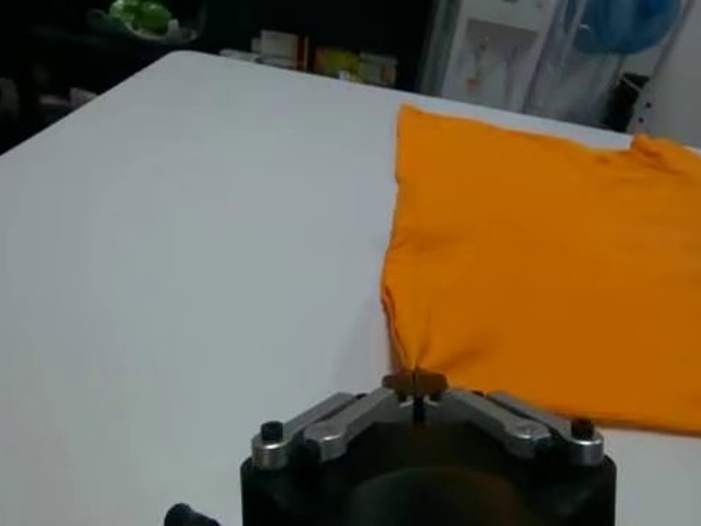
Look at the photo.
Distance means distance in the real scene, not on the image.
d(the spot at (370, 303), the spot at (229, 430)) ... 0.117 meters
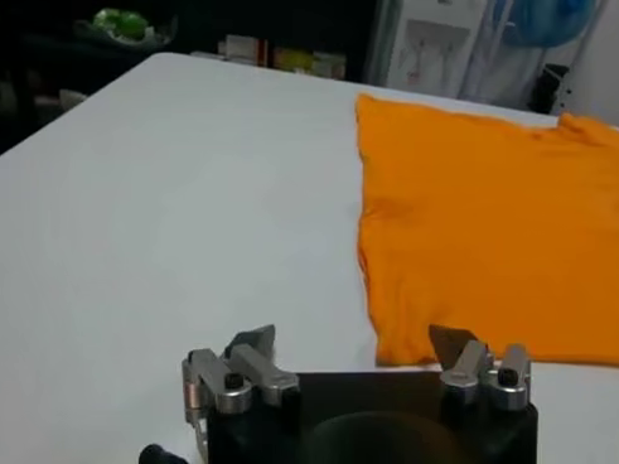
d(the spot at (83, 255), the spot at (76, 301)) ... 0.042 meters
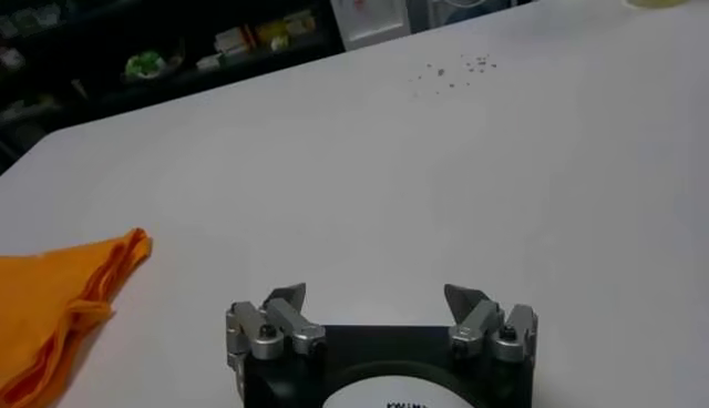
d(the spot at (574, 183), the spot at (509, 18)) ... 0.363 meters
